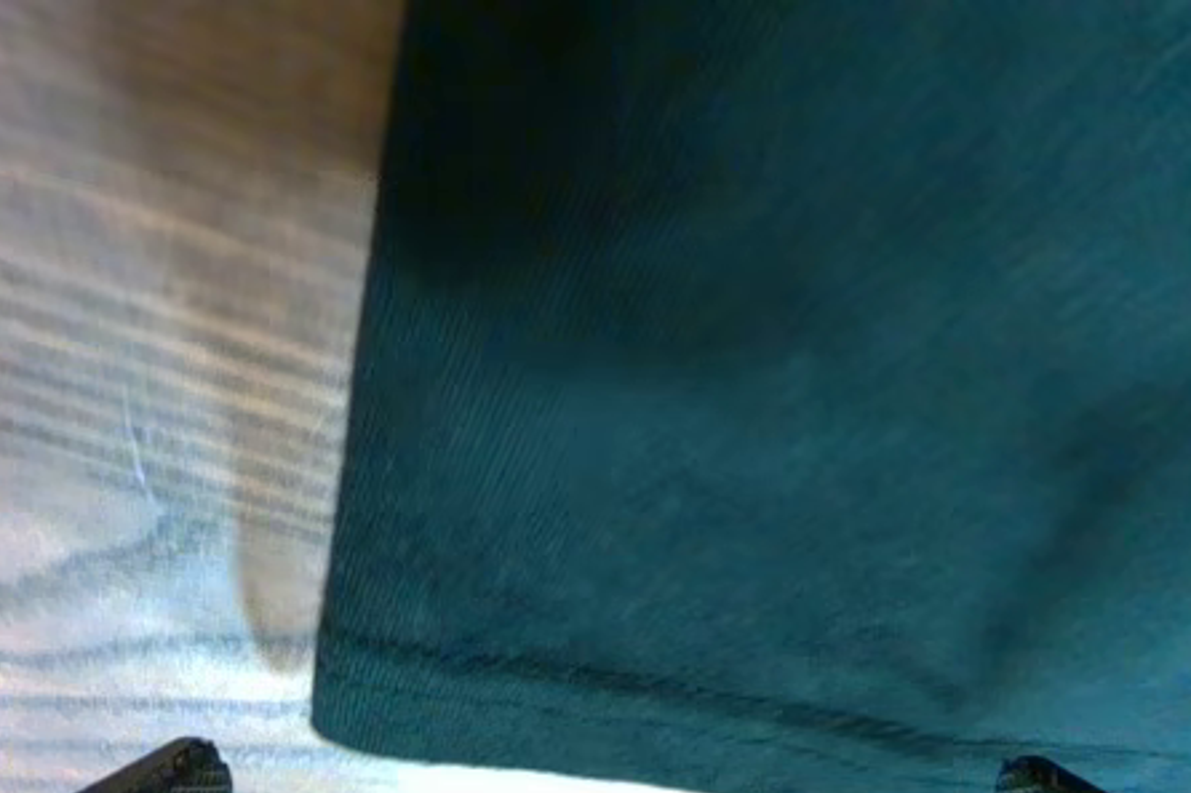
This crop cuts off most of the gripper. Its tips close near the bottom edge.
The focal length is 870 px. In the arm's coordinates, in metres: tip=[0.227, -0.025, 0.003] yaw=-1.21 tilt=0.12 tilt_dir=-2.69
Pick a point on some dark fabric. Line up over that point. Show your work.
Dark fabric: at (906, 463)
Going straight down, the gripper lands at: (606, 687)
Gap right in the image ≈ 0.031 m
Gap up in the image ≈ 0.033 m
Image right, in the arm's axes = (cos(yaw), sin(yaw)) = (cos(-1.21), sin(-1.21)) = (0.353, -0.936)
Image up, in the arm's axes = (-sin(yaw), cos(yaw)) = (0.936, 0.353)
Move = gap right × image right + gap up × image up = 0.031 × (0.353, -0.936) + 0.033 × (0.936, 0.353) = (0.042, -0.017) m
Target = tip + move = (0.227, -0.025) + (0.042, -0.017) = (0.269, -0.042) m
Distance to move = √(0.042² + (-0.017)²) = 0.045 m
Already lined up (within 0.02 m)? 0.045 ≥ 0.02, so no
